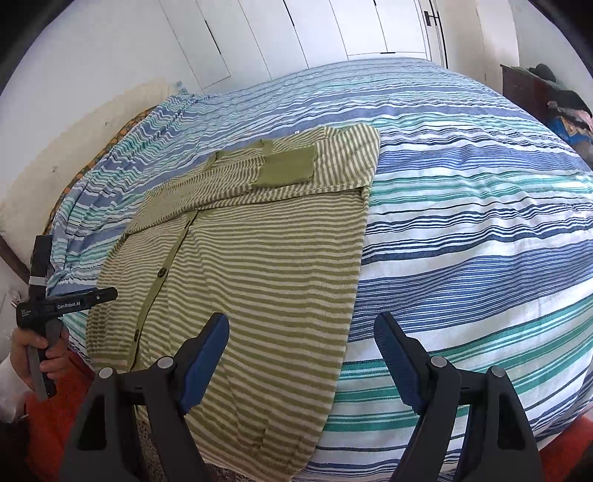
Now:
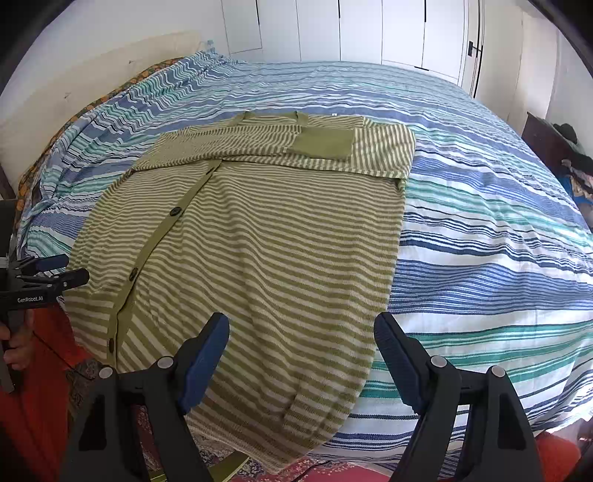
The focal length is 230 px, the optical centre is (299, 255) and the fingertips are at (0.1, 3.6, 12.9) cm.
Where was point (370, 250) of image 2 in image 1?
[328, 280]
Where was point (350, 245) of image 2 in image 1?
[308, 279]
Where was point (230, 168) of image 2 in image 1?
[204, 218]
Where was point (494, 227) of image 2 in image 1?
[478, 209]
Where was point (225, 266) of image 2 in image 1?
[202, 318]
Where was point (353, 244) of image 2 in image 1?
[311, 277]
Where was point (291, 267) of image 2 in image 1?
[255, 312]
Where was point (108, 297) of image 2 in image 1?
[122, 357]
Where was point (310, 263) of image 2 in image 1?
[270, 305]
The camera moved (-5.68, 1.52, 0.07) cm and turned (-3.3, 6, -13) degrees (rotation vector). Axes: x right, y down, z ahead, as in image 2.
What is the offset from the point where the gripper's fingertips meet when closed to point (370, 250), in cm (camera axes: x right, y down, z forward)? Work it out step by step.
Same point in image 1: (328, 280)
Lens distortion: small
Without the rotation = (328, 280) rotated by (3.3, -6, 13) degrees = (299, 270)
Disparity in x = 299 - 370 = -71 px
Pixels from centre = 299 - 299 = 0 px
Depth = (focal length * move right - pixels from centre * move ahead) / disparity = (230 * (-5.68) - 0 * 0.07) / (-71) = (-1306.4 - 0) / (-71) = -1306.4 / (-71) = 18.4 cm
Right of the camera ≈ 5.9 cm
Down from the camera ≈ -0.4 cm
From the fingertips = (right, down, depth) - fingertips = (5.9, -0.4, 18.4) - (0.1, 3.6, 12.9) = (5.8, -4.0, 5.5) cm
If I closed now, would that point be between the fingertips? no
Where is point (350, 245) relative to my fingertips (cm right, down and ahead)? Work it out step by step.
Same point in image 1: (308, 279)
Lens distortion: small
Without the rotation = (308, 279) rotated by (3.3, -6, 13) degrees = (280, 265)
Disparity in x = 280 - 350 = -70 px
Pixels from centre = 280 - 299 = -19 px
Depth = (focal length * move right - pixels from centre * move ahead) / disparity = (230 * (-5.68) - (-19) * 0.07) / (-70) = (-1306.4 - (-1.33)) / (-70) = -1305.07 / (-70) = 18.6 cm
Right of the camera = (x - centre x) * depth / focal length = (350 - 299) * 18.6 / 230 = 4.1 cm
Down from the camera = (y - centre y) * depth / focal length = (245 - 255) * 18.6 / 230 = -0.8 cm
From the fingertips = (right, down, depth) - fingertips = (4.1, -0.8, 18.6) - (0.1, 3.6, 12.9) = (4.0, -4.4, 5.7) cm
If I closed now, would that point be between the fingertips? no
